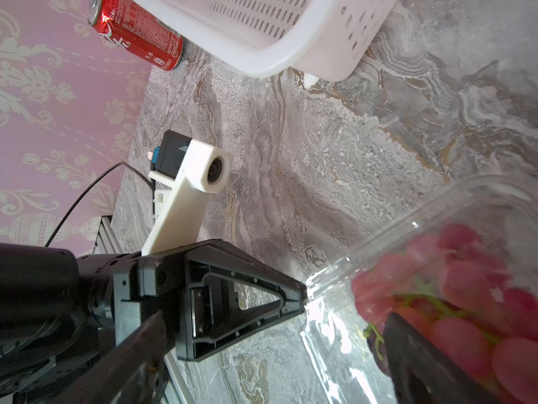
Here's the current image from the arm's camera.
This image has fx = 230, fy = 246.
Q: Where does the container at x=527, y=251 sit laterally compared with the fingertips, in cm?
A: Right by 14.3 centimetres
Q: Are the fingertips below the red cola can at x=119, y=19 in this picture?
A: Yes
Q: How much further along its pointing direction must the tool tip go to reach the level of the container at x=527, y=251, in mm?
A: Approx. 39 millimetres
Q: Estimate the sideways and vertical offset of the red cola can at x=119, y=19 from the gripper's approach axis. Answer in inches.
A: Left by 8.0 inches / up by 6.0 inches
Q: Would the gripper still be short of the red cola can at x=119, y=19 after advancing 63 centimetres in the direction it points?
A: No
